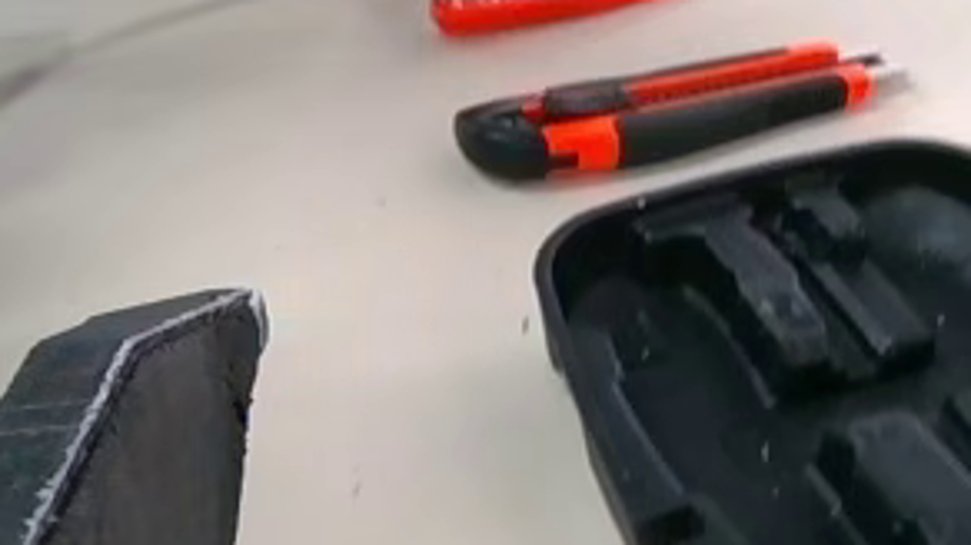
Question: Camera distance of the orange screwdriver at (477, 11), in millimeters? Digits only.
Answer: 461

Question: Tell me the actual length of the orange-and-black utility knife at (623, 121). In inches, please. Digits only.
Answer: 5.8

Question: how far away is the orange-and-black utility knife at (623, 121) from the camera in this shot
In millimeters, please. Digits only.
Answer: 398

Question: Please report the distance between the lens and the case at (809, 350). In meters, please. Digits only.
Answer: 0.299

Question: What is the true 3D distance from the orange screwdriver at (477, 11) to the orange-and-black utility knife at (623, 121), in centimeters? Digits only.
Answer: 9.3

